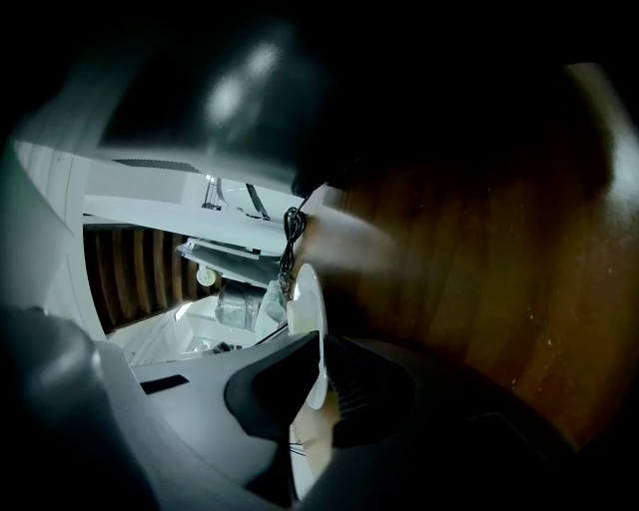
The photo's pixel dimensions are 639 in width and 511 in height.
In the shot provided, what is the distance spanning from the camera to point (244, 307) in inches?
82.52

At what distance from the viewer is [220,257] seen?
3.325ft

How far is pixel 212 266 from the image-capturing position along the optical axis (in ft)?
2.919

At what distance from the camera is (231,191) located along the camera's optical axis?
3.907 ft

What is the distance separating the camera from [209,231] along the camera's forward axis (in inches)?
38.16

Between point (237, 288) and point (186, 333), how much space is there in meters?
2.717

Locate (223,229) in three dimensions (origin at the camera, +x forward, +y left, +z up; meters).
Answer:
(1.004, 0.714, 0.205)

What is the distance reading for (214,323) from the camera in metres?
3.062

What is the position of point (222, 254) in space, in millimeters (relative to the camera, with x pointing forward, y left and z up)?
(1080, 771, 21)

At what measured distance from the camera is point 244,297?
7.061 feet

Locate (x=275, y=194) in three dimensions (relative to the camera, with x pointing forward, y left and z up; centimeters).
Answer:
(126.3, 39.5, 55.7)

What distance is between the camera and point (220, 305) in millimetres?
2003

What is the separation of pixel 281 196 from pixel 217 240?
0.659 metres

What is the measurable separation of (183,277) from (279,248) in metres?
2.463

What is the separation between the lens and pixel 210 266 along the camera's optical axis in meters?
0.886
